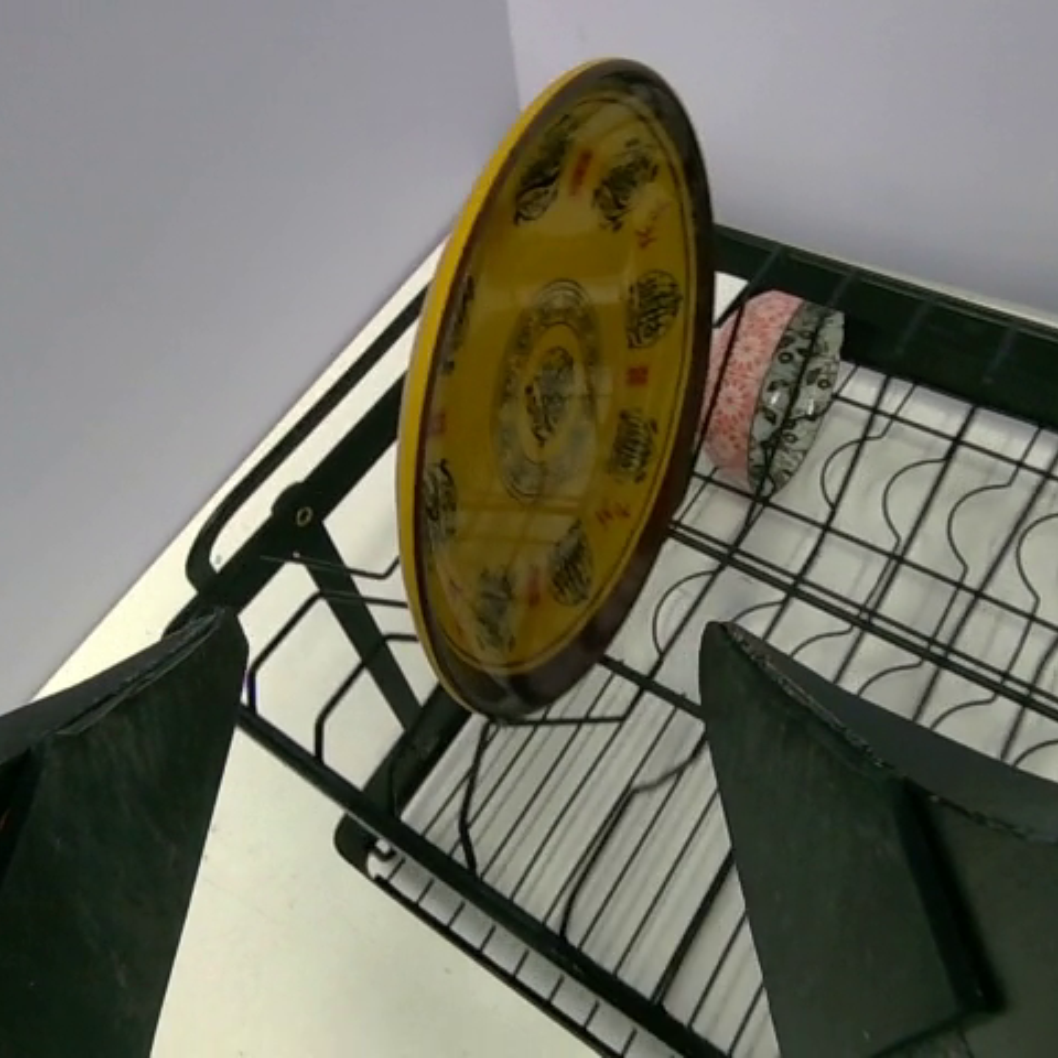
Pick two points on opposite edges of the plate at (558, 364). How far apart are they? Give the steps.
True size ~ 14.2 cm
Edges: (494, 716), (613, 61)
Size in the image = sqrt((613 - 494)**2 + (716 - 61)**2) = 666 px
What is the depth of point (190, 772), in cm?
12.5
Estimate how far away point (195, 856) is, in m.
0.128
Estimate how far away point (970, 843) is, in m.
0.063
